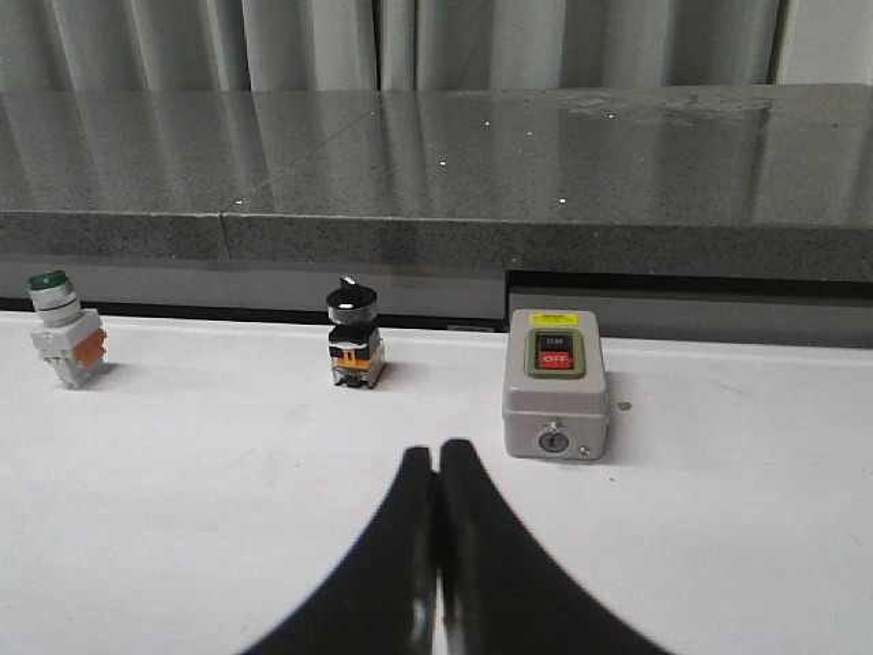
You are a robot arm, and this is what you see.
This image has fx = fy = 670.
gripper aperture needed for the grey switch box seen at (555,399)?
0.056 m
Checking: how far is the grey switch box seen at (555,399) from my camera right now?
0.372 m
